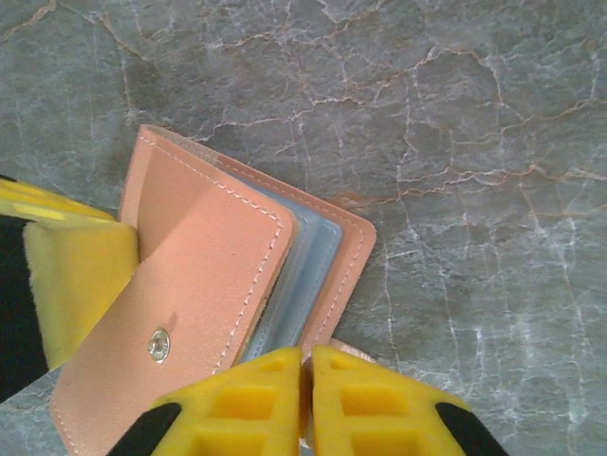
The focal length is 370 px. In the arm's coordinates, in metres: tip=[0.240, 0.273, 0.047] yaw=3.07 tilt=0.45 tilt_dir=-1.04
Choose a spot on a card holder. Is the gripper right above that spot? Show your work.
Card holder: at (199, 285)
Where the gripper would land: (323, 338)
Gap right in the image ≈ -0.030 m
Gap up in the image ≈ 0.019 m
Image right, in the arm's axes = (cos(yaw), sin(yaw)) = (cos(3.07), sin(3.07)) = (-0.997, 0.072)
Image up, in the arm's axes = (-sin(yaw), cos(yaw)) = (-0.072, -0.997)
Move = gap right × image right + gap up × image up = -0.030 × (-0.997, 0.072) + 0.019 × (-0.072, -0.997) = (0.029, -0.021) m
Target = tip + move = (0.240, 0.273) + (0.029, -0.021) = (0.269, 0.252) m
Length of the move = √(0.029² + (-0.021)²) = 0.036 m
Lined up (within 0.02 m)? 0.036 ≥ 0.02, so no
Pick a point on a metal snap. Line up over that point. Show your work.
Metal snap: at (158, 345)
Where the gripper would land: (323, 338)
Gap right in the image ≈ -0.045 m
Gap up in the image ≈ 0.000 m
Image right, in the arm's axes = (cos(yaw), sin(yaw)) = (cos(3.07), sin(3.07)) = (-0.997, 0.072)
Image up, in the arm's axes = (-sin(yaw), cos(yaw)) = (-0.072, -0.997)
Move = gap right × image right + gap up × image up = -0.045 × (-0.997, 0.072) + 0.000 × (-0.072, -0.997) = (0.045, -0.003) m
Target = tip + move = (0.240, 0.273) + (0.045, -0.003) = (0.285, 0.270) m
Length of the move = √(0.045² + (-0.003)²) = 0.045 m
Lined up before moving (within 0.02 m)? 0.045 ≥ 0.02, so no
